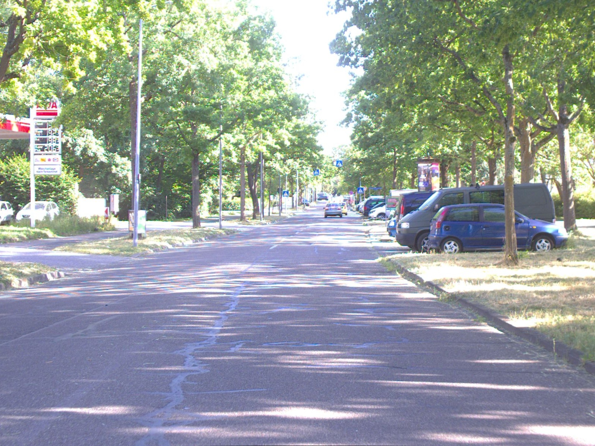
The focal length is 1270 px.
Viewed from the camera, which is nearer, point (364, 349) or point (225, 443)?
point (225, 443)

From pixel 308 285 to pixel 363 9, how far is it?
614 cm

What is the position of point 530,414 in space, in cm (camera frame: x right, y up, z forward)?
(171, -139, 933)

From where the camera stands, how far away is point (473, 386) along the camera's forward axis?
35.0 feet

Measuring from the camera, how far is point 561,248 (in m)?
33.8

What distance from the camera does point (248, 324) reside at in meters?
16.2

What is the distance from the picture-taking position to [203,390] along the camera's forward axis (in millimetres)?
10160

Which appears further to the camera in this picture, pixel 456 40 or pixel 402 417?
pixel 456 40

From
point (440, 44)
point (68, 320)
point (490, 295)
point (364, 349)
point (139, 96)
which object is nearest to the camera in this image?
point (364, 349)

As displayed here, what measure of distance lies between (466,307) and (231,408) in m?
10.0

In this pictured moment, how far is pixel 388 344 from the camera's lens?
13.9 metres

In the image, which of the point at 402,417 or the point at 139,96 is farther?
the point at 139,96

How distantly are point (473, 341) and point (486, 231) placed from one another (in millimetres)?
19899

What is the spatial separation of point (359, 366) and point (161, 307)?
7.45 m

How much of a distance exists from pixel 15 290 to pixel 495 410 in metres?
17.9

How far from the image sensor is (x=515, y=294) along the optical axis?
1934 cm

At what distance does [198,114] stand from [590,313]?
4556cm

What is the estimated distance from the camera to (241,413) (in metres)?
9.13

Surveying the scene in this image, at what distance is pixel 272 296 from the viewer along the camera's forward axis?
2084 centimetres

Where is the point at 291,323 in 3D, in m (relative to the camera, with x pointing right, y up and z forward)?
(-0.07, -1.26, 16.06)

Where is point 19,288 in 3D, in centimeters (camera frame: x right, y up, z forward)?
(-574, -134, 2633)

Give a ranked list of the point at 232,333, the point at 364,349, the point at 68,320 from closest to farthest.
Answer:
the point at 364,349
the point at 232,333
the point at 68,320

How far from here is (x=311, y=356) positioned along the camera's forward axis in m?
12.7
